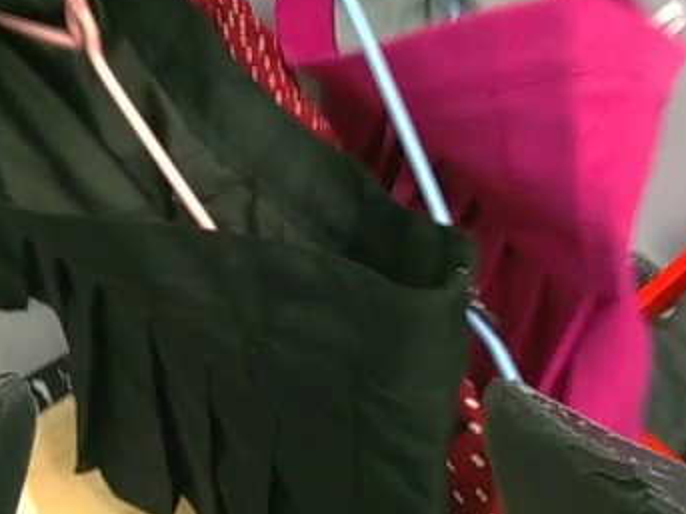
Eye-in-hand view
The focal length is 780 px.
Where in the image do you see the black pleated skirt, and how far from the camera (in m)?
(229, 331), 0.263 m
